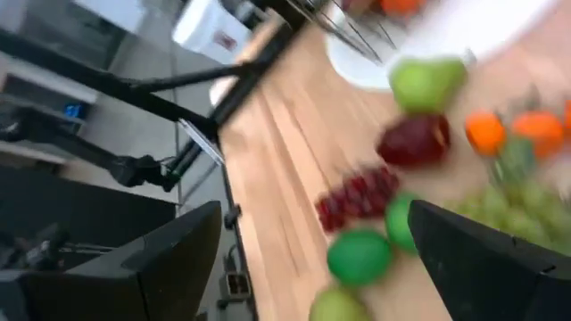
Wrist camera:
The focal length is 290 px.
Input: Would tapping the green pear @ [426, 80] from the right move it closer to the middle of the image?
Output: yes
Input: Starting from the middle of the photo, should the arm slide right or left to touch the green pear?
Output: right
